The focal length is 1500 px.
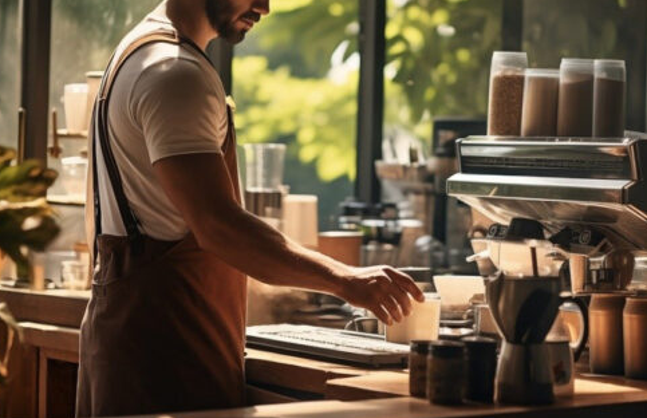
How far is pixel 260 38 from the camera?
594 cm

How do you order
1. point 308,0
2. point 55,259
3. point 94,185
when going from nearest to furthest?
point 94,185 → point 55,259 → point 308,0

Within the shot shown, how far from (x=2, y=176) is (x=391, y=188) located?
154 inches

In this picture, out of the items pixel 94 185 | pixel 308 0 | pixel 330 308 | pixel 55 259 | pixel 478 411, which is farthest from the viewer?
pixel 308 0

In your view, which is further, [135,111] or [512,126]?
[512,126]

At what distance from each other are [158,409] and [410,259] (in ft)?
9.11

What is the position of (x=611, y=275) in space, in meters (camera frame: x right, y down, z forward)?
(0.55, 0.13, 2.86)

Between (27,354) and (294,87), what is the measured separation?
2446 millimetres

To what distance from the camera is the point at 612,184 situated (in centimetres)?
268

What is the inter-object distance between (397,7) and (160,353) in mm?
3486

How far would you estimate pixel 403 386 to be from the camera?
2586 millimetres

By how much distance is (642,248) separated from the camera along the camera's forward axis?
2822mm

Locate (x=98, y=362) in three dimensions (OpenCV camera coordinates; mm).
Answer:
(-405, 276, 2733)

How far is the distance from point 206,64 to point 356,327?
939mm

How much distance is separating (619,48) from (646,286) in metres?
3.80

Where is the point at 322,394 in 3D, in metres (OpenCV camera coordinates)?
(0.00, 0.35, 2.84)

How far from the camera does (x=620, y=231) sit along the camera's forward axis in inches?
111

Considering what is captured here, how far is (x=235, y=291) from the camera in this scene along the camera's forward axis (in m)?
2.77

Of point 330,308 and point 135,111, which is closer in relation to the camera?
point 135,111

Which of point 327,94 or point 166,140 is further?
point 327,94

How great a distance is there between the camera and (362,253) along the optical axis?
16.3ft

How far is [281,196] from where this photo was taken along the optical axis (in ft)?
14.4

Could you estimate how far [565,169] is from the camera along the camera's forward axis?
282 centimetres
